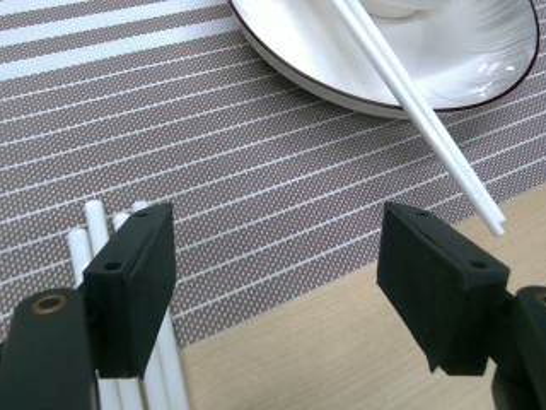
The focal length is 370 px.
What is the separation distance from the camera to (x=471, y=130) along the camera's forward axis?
0.218 metres

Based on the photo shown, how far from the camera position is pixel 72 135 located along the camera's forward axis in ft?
0.551

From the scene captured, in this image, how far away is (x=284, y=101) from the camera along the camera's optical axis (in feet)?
0.657

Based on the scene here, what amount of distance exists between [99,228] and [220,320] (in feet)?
0.203

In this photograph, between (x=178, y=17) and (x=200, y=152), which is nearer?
(x=200, y=152)

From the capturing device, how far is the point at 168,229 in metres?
0.093

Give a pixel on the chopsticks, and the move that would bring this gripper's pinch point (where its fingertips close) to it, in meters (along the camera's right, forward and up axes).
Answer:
(435,135), offset (0.065, 0.046, 0.036)

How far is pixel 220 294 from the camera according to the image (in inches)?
6.01

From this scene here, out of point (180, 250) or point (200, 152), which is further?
point (200, 152)

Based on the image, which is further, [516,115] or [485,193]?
[516,115]

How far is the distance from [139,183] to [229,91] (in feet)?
0.232

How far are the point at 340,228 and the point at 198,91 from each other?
0.332 feet

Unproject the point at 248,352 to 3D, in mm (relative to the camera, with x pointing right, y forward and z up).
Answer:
(-10, 146, -58)

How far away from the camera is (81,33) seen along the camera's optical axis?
0.635 feet

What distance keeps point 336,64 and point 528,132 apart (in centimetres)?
12.2

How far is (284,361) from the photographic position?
14.8cm

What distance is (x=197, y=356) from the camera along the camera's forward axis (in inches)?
5.57

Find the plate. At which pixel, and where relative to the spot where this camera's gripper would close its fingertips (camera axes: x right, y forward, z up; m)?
(333, 69), offset (0.030, 0.092, 0.081)

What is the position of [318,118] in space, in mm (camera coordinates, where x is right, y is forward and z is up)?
(24, 200, 46)
